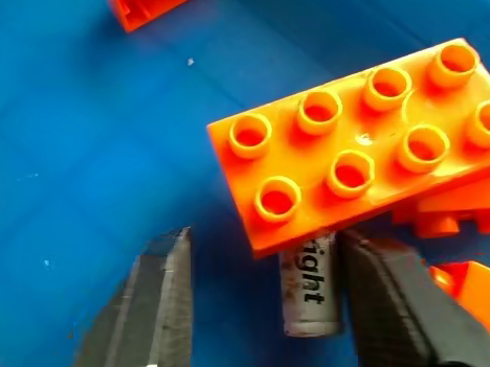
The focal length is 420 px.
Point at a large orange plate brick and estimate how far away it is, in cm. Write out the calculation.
Location: (379, 142)
Edges: (350, 77), (396, 202)
Size in pixels = √((396 − 350)² + (202 − 77)²) = 133 px
Real size ≈ 2.8 cm
Distance = focal length × real size / size in pixels = 420 × 2.8 / 133 = 8.8 cm
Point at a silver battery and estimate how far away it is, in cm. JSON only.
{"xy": [311, 287], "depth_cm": 8.9}
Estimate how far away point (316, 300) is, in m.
0.088
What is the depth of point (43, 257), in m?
0.102
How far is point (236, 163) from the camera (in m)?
0.086
